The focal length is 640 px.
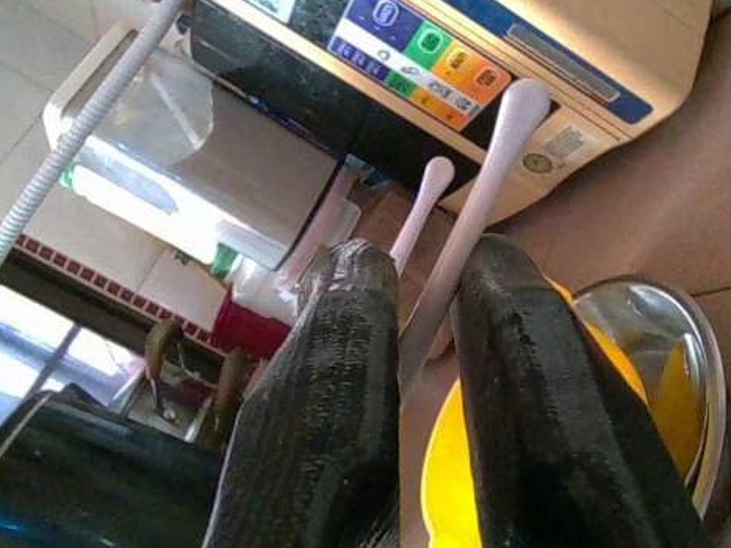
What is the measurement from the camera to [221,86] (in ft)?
1.650

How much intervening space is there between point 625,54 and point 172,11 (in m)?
0.300

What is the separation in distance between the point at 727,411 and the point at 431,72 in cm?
24.4

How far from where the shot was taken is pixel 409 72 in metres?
0.369

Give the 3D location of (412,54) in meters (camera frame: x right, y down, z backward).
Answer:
(0.027, -0.128, -0.353)

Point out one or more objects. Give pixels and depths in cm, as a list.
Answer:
- steel bowl (676,334): 23.1 cm

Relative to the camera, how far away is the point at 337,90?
1.373ft

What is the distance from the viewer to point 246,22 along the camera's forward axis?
1.303 ft

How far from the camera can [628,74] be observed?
0.305 m

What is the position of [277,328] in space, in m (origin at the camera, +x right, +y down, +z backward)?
(-0.097, 0.058, -0.702)

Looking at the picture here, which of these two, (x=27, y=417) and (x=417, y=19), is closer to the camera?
(x=417, y=19)

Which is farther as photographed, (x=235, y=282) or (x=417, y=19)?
(x=235, y=282)

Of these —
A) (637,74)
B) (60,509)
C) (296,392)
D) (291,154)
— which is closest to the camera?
(296,392)

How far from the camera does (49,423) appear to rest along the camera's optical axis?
457 millimetres

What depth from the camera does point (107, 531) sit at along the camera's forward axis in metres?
0.430

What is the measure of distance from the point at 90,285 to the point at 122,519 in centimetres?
55.5

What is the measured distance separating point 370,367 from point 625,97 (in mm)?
302

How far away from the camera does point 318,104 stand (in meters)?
0.447
